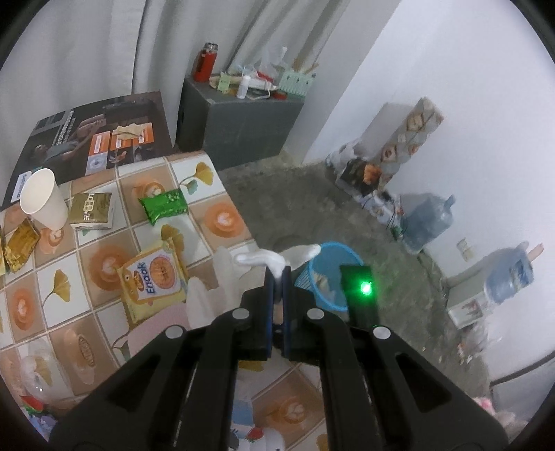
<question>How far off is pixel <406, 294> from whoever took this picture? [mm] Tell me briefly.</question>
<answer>About 1061 millimeters from the camera.</answer>
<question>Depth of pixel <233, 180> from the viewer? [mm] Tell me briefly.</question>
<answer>I'd estimate 1047 millimeters.</answer>
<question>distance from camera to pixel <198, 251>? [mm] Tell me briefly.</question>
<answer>Maybe 287 millimeters.</answer>
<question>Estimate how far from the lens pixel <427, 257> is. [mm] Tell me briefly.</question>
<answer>Its depth is about 1350 millimeters.</answer>
